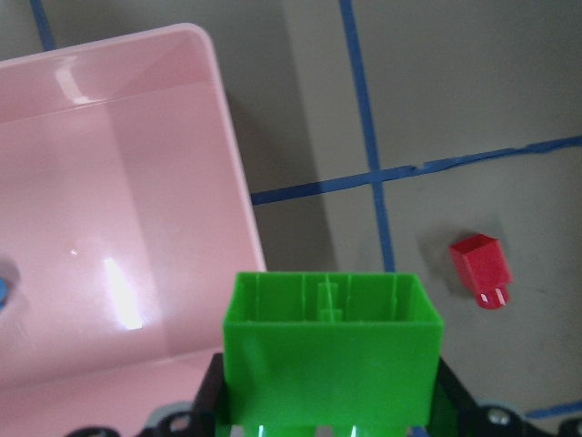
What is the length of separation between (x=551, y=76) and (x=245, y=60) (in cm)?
25.3

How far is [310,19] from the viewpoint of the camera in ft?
1.11

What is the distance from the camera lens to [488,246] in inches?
13.17

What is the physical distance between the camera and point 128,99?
339 millimetres

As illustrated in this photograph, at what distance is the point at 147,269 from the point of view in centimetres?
35.4

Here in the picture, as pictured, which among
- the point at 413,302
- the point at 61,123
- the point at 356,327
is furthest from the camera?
the point at 61,123

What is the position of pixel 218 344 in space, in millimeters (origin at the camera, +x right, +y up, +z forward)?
(-64, -108, 364)

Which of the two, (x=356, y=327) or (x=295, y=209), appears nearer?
(x=356, y=327)

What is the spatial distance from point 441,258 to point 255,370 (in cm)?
28.0

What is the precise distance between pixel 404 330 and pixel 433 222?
0.26m

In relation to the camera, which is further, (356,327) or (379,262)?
(379,262)

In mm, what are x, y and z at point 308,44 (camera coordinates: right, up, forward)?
(13, 140, 340)

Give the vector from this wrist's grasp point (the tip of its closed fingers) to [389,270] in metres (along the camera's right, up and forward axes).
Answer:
(0.072, 0.013, 0.204)

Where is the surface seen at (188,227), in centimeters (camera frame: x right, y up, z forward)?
(-8.7, -0.7, 35.2)

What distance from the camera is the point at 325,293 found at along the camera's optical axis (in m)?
0.14

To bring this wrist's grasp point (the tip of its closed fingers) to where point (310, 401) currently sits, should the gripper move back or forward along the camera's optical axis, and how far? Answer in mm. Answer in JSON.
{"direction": "back", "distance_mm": 36}

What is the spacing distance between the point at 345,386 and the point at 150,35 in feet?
0.69

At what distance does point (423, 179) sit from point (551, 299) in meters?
0.16

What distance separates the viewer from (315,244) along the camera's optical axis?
0.36m

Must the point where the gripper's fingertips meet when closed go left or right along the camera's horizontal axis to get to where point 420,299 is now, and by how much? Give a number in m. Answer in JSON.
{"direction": "right", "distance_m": 0.029}

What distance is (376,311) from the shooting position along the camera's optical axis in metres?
0.14

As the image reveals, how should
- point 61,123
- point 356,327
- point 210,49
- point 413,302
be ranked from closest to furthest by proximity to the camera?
point 356,327 → point 413,302 → point 210,49 → point 61,123

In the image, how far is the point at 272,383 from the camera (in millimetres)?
123

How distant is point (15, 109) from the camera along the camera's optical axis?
12.22 inches

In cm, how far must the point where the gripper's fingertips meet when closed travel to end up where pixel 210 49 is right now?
18.2

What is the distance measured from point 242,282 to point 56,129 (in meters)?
0.28

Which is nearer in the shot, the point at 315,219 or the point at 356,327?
the point at 356,327
